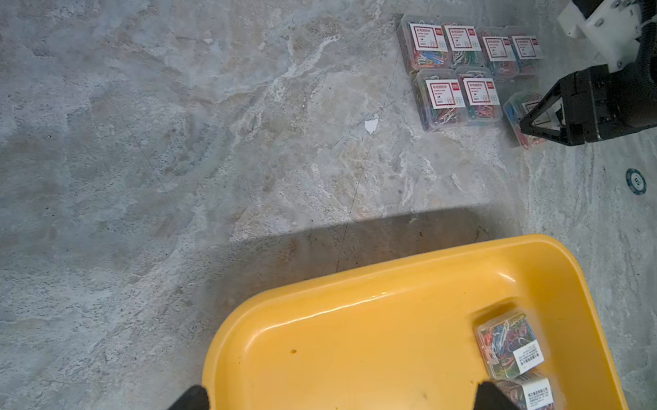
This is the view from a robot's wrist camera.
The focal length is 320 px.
1. What depth does the camera see the point at (87, 289) at? Measure in m. Answer in JSON.
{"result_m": 0.254}
2. What depth does the camera see the point at (298, 325) at? Measure in m. Answer in JSON.
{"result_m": 0.282}
3. What depth does the camera see the point at (626, 174) at? Measure in m. Answer in JSON.
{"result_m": 0.461}
4. What depth does the camera see the point at (354, 84) at? Measure in m. Answer in JSON.
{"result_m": 0.370}
5. What depth does the camera see the point at (423, 199) at? Measure in m. Answer in JSON.
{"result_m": 0.354}
6. What depth does the camera see the point at (192, 5) at? Measure in m. Answer in JSON.
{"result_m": 0.341}
